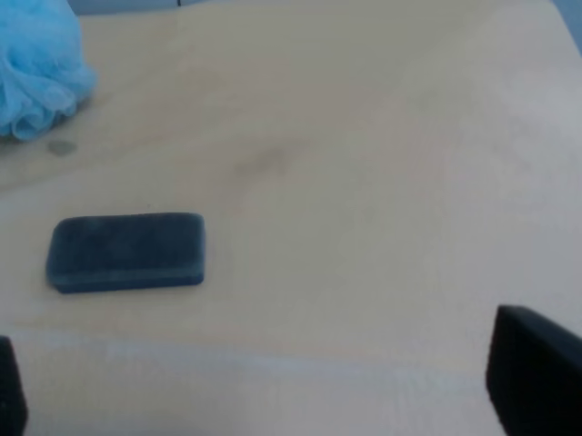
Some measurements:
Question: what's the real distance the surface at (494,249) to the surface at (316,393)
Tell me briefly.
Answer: 7.2 inches or so.

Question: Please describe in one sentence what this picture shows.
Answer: A dark, rounded rectangular object lies on a pale tan surface, with a light blue mesh puff at the upper left and dark gripper tips at the lower corners.

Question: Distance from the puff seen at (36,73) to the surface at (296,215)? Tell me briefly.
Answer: 9.0 inches or so.

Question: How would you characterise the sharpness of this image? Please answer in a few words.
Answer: Somewhat soft and blurry.

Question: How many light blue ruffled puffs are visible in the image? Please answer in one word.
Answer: One

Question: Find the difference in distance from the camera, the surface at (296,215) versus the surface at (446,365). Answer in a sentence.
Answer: My estimate is 2.9 inches.

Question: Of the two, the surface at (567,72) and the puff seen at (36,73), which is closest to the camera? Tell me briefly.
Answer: The puff seen at (36,73).

